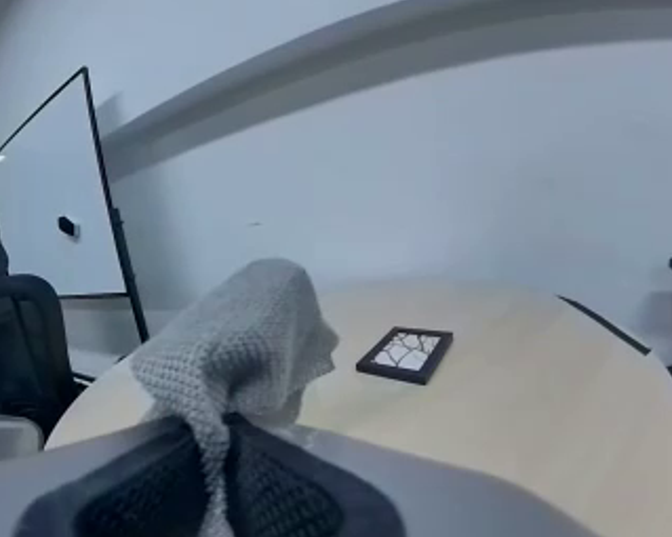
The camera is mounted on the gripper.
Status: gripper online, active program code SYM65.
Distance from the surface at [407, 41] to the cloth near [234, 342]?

I get 103.5 cm.

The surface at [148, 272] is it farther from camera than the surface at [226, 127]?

yes

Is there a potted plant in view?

No, there is no potted plant in view.

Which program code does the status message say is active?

The active program code is SYM65.

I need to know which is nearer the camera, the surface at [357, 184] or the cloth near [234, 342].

Pretty sure it's the cloth near [234, 342].

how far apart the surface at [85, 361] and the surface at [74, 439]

They're about 176.1 cm apart.

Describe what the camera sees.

A gripper is holding a grey textured cloth above a light wooden table, where a dark-framed square item with a cracked white pattern is lying. Behind the table is a plain pale wall, with a whiteboard and a dark chair over on the left.

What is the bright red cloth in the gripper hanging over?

The cloth is grey rather than red, and it hangs over the gripper's fingers above the table.

